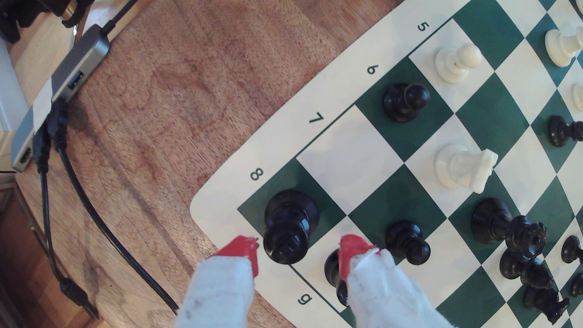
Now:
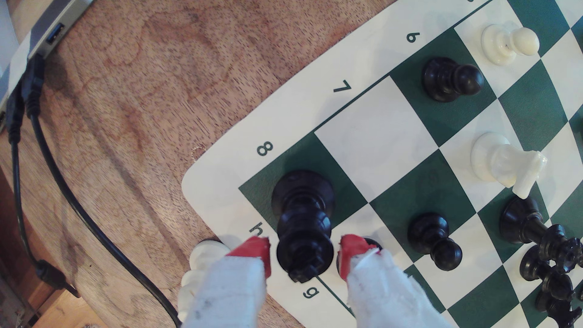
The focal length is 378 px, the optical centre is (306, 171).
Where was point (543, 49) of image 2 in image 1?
[496, 63]
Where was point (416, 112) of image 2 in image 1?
[381, 133]
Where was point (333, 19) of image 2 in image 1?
[305, 62]
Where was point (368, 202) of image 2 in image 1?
[347, 215]
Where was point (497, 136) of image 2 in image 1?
[456, 146]
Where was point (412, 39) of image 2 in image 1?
[372, 71]
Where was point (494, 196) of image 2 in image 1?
[462, 201]
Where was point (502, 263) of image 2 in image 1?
[480, 264]
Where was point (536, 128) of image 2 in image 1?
[497, 136]
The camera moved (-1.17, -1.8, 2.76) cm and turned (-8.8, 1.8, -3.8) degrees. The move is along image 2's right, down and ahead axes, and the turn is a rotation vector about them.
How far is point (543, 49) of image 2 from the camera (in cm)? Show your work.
In image 1: (496, 63)
Lens distortion: too large to triangulate
Depth ≈ 13.4 cm
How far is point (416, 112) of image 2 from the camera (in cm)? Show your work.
In image 1: (381, 133)
Lens distortion: too large to triangulate
Depth ≈ 14.0 cm
